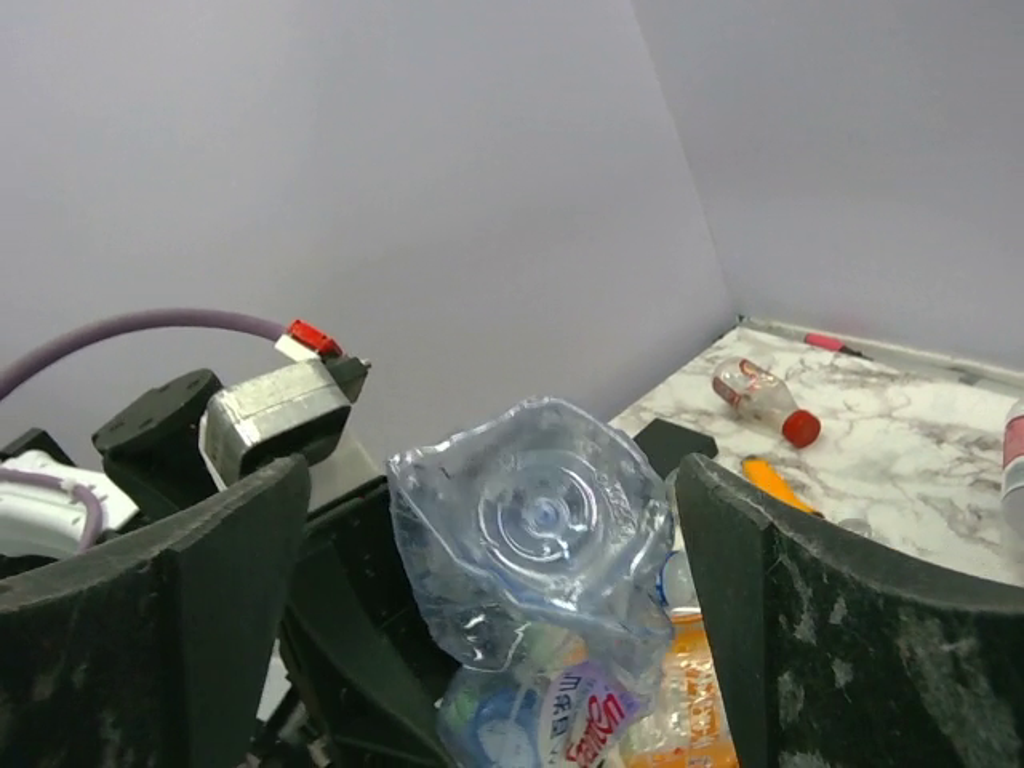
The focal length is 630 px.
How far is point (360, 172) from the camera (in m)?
0.72
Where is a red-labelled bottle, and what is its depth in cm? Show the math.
Position in the image: (759, 396)
Edges: (715, 370), (820, 431)
Apparent span = sqrt((820 - 715)^2 + (431 - 370)^2) = 121 px
Real span: about 15.2 cm
Distance = focal length * real span / apparent span = 630 * 15.2 / 121 = 79.1 cm
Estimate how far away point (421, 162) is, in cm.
74.8
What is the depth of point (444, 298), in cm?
80.6
